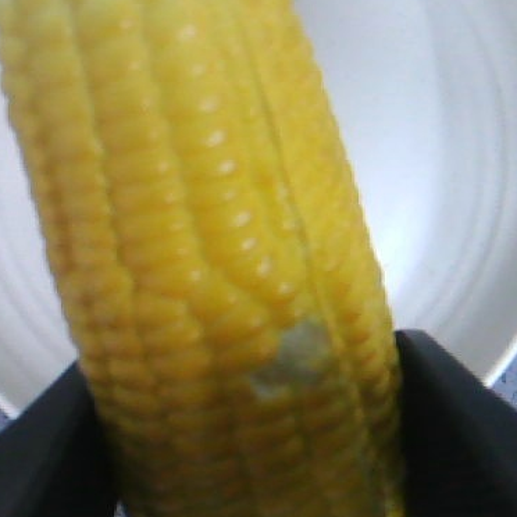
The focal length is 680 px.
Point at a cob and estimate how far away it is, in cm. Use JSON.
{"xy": [214, 268], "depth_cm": 8.3}
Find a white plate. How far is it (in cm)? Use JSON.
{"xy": [425, 14], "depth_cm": 20.2}
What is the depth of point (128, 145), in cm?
8.1
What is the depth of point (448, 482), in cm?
7.5
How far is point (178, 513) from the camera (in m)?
0.091
